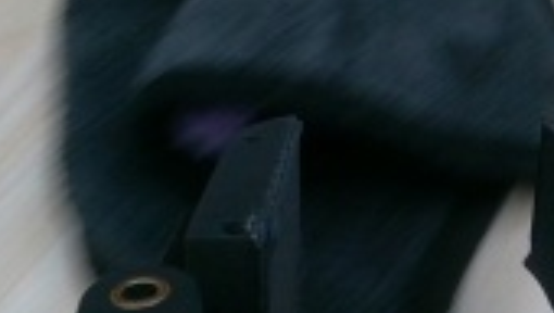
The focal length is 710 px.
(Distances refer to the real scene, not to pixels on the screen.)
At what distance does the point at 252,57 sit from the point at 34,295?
0.221ft

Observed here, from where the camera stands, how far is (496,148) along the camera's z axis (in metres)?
0.147

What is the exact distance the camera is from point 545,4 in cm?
17.6

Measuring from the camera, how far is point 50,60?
0.187 metres

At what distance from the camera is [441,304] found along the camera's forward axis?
5.58 inches

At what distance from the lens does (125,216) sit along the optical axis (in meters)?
0.142

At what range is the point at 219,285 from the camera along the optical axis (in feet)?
0.241

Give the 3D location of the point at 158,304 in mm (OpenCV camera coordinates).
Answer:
(-11, 14, 69)

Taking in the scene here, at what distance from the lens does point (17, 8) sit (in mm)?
198

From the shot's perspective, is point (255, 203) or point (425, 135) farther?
point (425, 135)

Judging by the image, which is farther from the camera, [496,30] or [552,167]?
[496,30]

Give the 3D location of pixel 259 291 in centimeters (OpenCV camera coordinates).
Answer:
(-0.2, 1.4, 7.3)

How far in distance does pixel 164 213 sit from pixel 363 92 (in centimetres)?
4.5

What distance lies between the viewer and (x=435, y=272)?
0.143 meters

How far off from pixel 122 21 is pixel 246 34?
4.3cm

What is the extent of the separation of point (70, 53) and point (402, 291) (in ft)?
0.299

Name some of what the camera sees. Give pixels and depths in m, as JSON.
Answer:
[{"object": "cloth", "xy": [320, 14], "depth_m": 0.139}]

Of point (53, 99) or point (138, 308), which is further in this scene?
point (53, 99)
